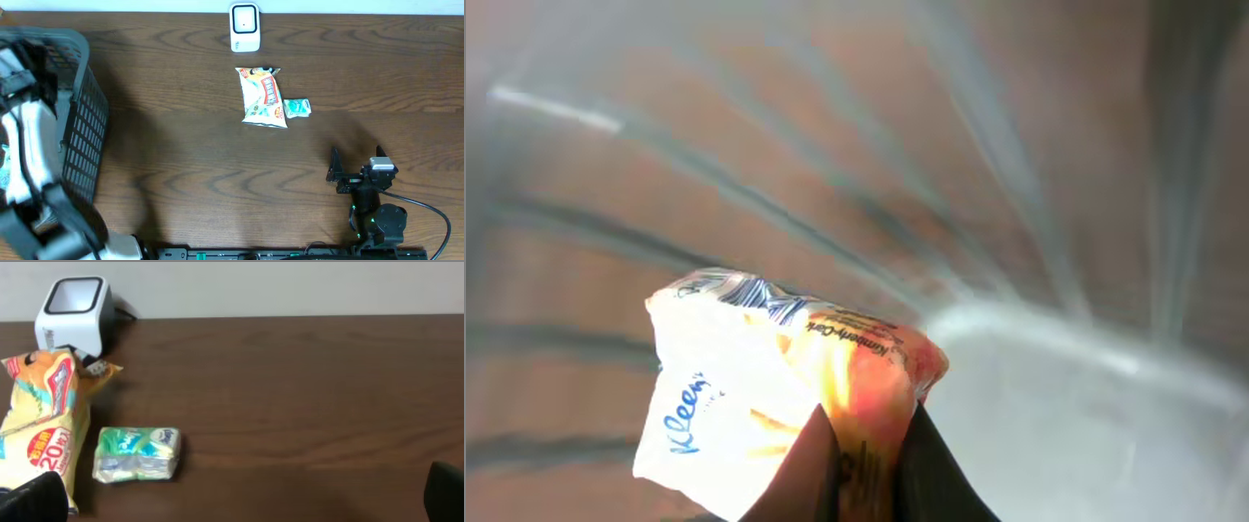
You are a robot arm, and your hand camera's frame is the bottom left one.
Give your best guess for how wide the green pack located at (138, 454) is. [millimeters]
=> 45 mm
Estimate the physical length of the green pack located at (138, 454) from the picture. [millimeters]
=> 70 mm
